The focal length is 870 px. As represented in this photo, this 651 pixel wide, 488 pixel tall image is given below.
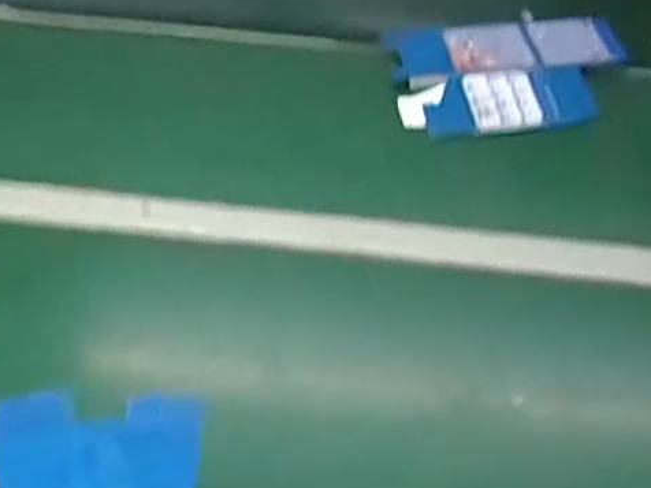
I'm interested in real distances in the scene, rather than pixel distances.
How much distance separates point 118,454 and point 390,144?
518 mm

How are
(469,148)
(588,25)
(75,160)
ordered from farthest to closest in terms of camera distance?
1. (75,160)
2. (588,25)
3. (469,148)

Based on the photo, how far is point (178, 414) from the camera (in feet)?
1.284

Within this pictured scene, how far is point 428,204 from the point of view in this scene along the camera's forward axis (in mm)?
827

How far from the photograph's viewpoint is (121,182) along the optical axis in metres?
0.982

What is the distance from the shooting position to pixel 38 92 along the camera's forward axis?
3.161ft

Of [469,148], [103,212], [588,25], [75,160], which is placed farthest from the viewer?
[75,160]

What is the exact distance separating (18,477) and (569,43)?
687 mm

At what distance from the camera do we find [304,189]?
90.8 centimetres

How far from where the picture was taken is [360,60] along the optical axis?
2.717 ft

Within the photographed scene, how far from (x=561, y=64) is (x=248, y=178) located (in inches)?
13.37

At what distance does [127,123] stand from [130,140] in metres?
0.018

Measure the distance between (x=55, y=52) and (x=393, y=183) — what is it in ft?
1.316

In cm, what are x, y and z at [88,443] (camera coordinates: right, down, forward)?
(-10.4, 8.8, 38.0)

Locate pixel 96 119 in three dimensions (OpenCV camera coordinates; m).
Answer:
(-0.254, -0.138, 0.968)

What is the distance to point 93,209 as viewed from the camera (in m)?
0.726

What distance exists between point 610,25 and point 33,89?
0.624 meters

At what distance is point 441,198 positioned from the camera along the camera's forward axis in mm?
815

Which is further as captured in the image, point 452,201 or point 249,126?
point 249,126

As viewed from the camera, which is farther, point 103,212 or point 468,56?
point 468,56

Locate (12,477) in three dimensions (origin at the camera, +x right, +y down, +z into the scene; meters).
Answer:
(-0.132, 0.098, 0.364)

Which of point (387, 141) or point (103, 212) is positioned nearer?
point (103, 212)

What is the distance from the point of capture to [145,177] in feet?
3.203
